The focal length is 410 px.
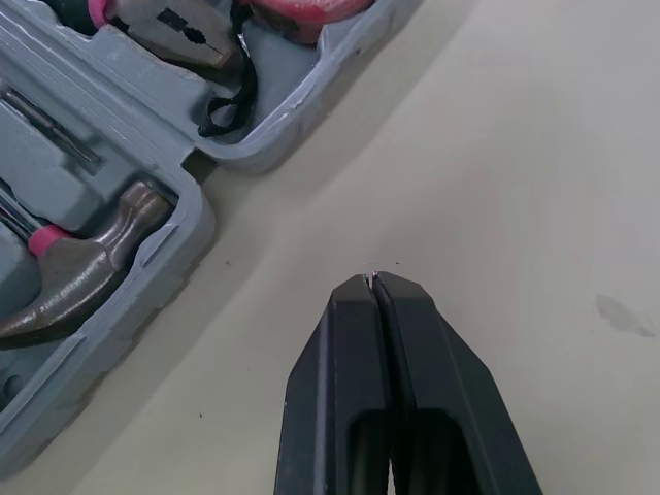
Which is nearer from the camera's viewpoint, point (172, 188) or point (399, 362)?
point (399, 362)

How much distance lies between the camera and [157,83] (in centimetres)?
13.8

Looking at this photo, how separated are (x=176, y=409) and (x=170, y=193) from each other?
0.069 metres

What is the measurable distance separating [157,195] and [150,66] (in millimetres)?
49

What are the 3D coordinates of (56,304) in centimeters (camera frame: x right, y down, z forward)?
(-8.2, 1.7, 12.0)

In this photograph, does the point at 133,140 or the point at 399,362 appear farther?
the point at 133,140

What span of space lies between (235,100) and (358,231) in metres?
0.062

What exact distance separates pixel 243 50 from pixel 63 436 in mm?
145

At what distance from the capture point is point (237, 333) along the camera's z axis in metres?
0.133

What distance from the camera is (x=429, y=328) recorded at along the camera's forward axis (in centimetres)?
7.1

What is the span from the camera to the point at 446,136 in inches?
5.64

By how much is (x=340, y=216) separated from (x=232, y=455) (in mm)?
83

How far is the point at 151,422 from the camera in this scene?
127 millimetres

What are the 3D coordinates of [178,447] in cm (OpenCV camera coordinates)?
(-4.7, 6.2, 12.5)

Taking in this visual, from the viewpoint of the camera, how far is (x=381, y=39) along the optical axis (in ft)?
0.486

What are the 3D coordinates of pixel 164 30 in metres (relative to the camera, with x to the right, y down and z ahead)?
(-0.060, -0.078, 0.144)

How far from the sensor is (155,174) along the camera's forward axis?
128 millimetres

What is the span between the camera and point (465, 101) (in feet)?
0.479

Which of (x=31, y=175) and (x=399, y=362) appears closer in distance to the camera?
(x=399, y=362)

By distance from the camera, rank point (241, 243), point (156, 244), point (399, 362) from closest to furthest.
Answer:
point (399, 362), point (156, 244), point (241, 243)

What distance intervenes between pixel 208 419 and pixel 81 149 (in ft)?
0.332

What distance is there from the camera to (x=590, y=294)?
4.89 inches

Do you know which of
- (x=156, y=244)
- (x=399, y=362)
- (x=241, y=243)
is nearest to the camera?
(x=399, y=362)
